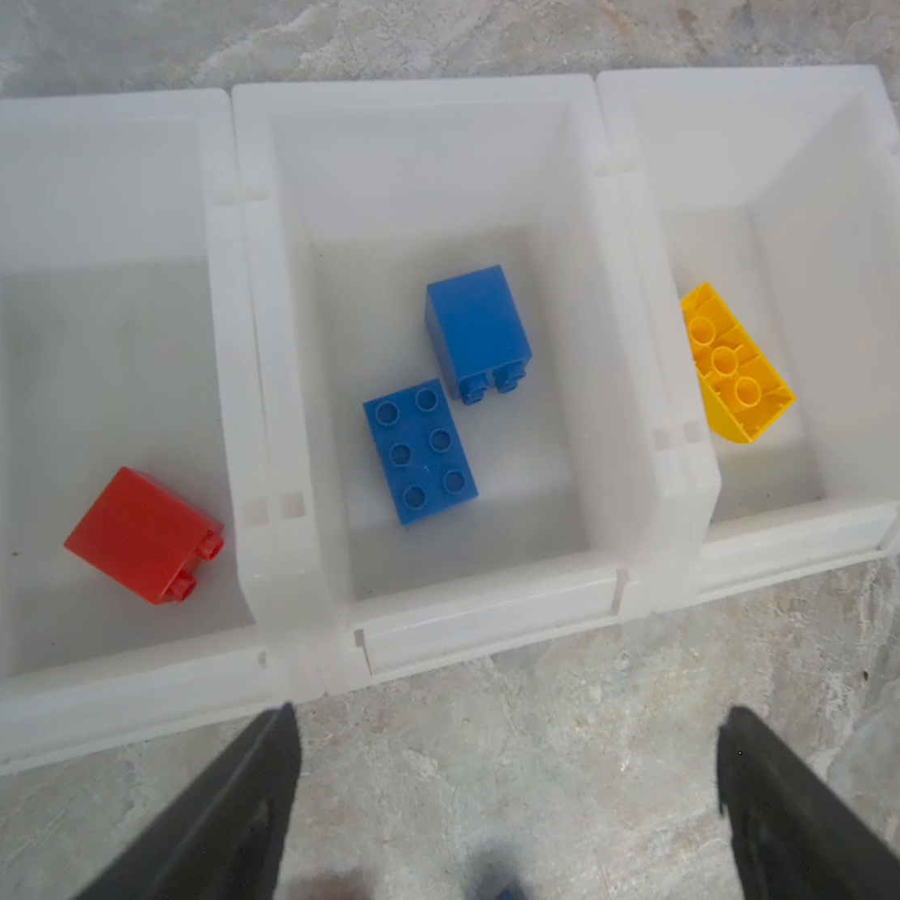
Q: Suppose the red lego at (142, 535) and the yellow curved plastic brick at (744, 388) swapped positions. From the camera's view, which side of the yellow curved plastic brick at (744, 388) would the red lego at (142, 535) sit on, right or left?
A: Right
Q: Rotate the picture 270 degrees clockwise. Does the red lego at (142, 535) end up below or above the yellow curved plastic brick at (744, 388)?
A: Below
